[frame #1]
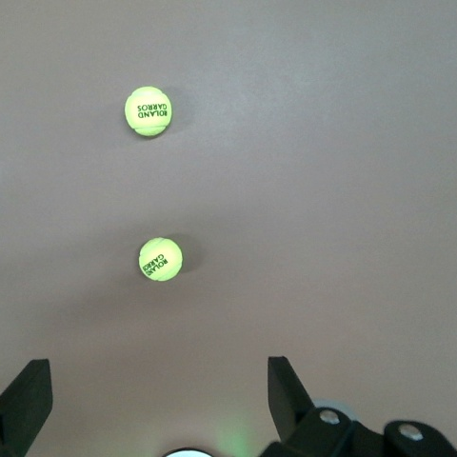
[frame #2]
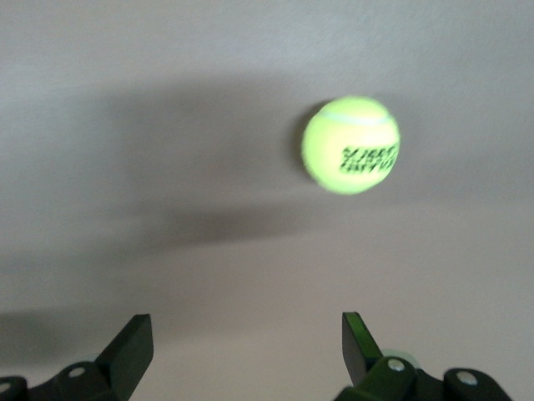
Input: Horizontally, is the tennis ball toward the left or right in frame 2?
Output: Right.
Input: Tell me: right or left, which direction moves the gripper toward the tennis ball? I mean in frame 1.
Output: Left.
